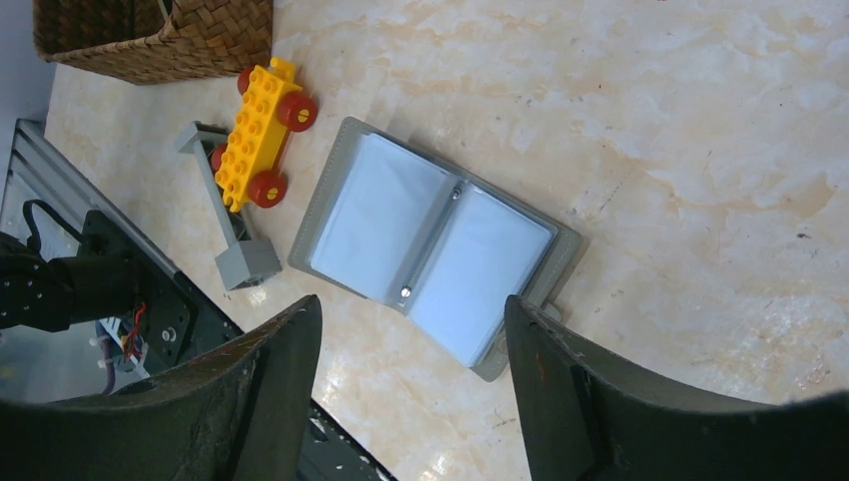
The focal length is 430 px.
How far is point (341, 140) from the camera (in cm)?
25.7
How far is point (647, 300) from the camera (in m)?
0.225
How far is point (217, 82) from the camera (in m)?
0.371
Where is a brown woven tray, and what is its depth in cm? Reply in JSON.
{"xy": [210, 42], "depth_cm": 30.5}
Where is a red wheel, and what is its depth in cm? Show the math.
Location: (295, 107)
Edge pixels: (282, 99), (311, 123)
Size in the image = √((311 - 282)² + (123 - 99)²) = 38 px
True size ≈ 2.6 cm
Depth = focal length × true size / size in the image = 430 × 2.6 / 38 = 29.4 cm
